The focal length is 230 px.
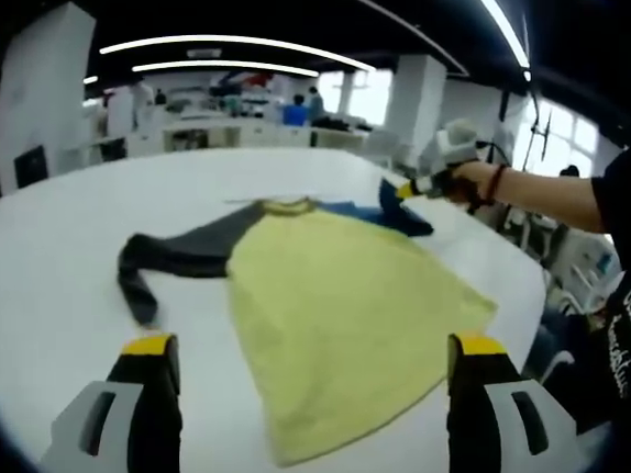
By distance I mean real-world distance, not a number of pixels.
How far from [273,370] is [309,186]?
20.47 inches

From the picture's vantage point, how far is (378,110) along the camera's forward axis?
468.8 cm

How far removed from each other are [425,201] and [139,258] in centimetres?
78.0

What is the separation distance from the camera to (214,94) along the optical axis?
191.50 inches

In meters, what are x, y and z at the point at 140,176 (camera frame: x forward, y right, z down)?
(0.572, -0.556, -0.195)

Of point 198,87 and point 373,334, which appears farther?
point 198,87

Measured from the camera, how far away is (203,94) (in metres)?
4.736

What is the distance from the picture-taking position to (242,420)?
0.139 m

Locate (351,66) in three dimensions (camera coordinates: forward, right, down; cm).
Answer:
(485.6, 94.6, -442.9)

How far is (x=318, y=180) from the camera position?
693 mm

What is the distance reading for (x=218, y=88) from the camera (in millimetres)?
4847

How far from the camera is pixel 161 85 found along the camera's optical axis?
4.110 meters

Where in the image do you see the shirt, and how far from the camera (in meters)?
(336, 293), 0.289 meters

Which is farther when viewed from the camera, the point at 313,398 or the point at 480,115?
the point at 480,115

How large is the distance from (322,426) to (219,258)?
0.246 m

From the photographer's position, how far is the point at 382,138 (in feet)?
7.941

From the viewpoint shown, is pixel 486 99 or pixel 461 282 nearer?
pixel 461 282

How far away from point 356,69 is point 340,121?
3738 millimetres
